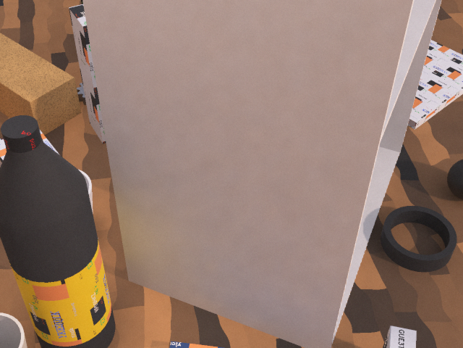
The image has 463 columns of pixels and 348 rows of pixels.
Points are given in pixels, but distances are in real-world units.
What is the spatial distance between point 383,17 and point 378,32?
0.012 metres

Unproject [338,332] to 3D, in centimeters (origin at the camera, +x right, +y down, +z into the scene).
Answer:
(12.7, 18.7, 74.2)

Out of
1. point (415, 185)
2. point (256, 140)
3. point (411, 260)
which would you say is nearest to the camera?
point (256, 140)

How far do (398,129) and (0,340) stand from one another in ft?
2.009

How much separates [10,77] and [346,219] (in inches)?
25.04

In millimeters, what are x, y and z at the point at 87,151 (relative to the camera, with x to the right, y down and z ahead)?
(-220, -34, 961)

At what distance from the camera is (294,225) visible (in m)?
0.596

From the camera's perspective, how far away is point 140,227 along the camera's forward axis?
2.303ft

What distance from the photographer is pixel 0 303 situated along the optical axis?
0.763m

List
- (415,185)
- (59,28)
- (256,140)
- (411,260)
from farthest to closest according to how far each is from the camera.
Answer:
1. (59,28)
2. (415,185)
3. (411,260)
4. (256,140)

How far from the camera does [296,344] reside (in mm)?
729

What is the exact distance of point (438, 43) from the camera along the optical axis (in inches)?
46.01

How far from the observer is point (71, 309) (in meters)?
0.636

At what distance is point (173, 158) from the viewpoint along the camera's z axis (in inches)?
23.75

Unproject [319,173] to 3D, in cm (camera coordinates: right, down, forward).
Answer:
(7.6, 0.0, 53.9)

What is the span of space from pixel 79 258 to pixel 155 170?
112 millimetres

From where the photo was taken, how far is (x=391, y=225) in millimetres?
832

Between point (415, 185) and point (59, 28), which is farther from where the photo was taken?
point (59, 28)

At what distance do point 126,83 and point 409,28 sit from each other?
283 mm

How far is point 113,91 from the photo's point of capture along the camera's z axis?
57.7 centimetres

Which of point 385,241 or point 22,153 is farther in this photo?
point 385,241

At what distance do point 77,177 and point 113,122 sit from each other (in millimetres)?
68

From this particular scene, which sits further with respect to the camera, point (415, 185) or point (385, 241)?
point (415, 185)
